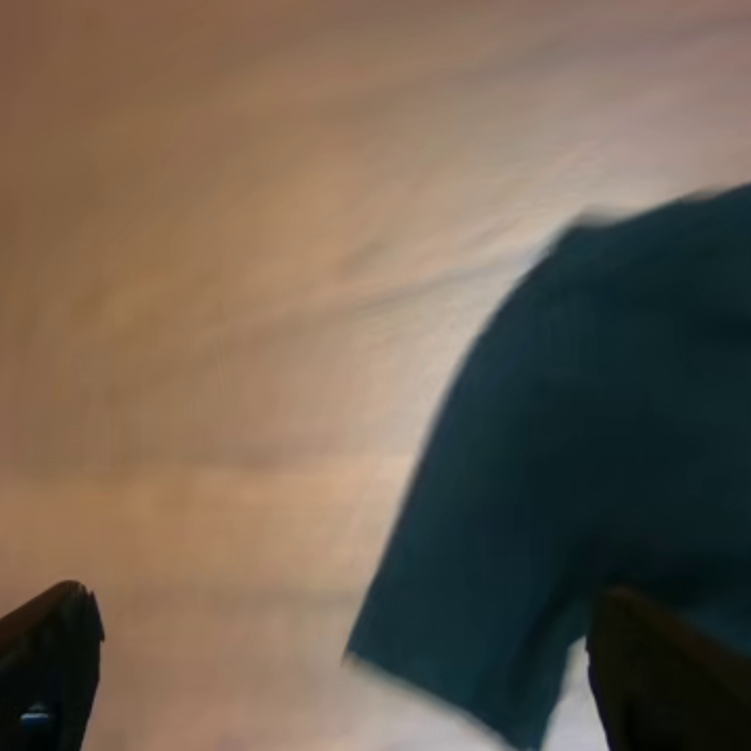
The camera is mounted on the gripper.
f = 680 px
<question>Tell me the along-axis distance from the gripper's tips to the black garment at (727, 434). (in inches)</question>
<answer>8.7in</answer>
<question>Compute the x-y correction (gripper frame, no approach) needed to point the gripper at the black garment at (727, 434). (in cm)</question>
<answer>Right by 18.9cm, down by 9.5cm</answer>
